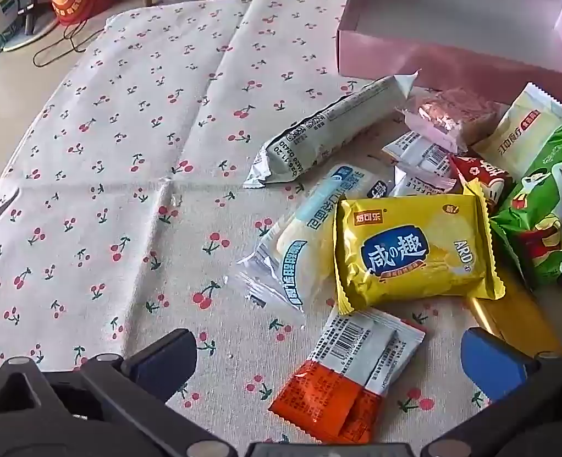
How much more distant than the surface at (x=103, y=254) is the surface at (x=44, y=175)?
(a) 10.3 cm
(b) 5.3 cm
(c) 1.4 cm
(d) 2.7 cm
b
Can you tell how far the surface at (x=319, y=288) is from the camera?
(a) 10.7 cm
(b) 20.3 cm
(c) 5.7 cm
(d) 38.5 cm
b
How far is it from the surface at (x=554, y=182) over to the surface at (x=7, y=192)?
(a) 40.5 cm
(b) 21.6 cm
a
